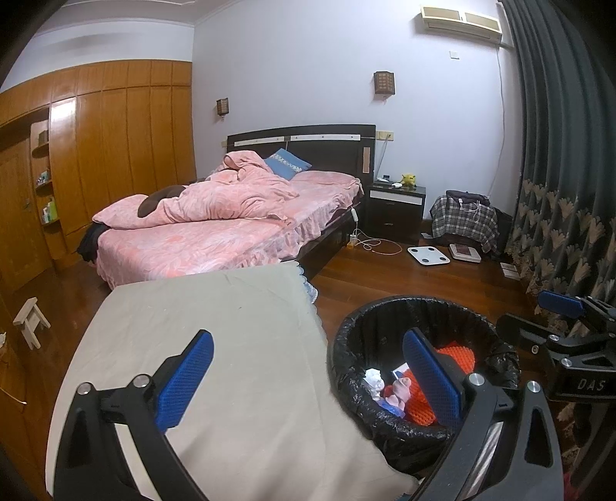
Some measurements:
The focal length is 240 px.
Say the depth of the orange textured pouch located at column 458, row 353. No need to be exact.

382 millimetres.

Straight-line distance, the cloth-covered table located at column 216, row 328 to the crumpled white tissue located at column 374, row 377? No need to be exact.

334 millimetres.

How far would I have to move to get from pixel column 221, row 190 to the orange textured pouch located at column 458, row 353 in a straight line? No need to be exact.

1239 millimetres.

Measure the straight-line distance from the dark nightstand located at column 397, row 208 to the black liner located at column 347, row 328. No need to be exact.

1699 millimetres.

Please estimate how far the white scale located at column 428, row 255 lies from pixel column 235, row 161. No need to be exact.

1659 millimetres.

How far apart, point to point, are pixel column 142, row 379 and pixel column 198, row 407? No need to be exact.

288 millimetres.

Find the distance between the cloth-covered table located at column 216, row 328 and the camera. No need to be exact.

430 millimetres.

